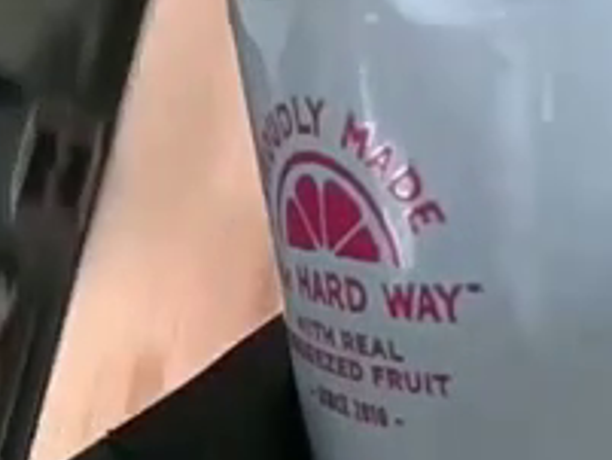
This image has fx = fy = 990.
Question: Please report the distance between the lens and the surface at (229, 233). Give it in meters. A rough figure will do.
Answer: about 0.45m

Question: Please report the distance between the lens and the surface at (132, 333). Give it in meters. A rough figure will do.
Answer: about 0.45m

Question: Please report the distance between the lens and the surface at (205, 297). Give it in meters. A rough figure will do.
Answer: about 0.45m

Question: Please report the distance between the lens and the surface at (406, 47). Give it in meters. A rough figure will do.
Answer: about 0.07m

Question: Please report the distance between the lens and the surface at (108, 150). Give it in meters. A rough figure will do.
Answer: about 0.47m

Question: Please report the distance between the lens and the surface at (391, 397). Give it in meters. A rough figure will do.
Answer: about 0.08m

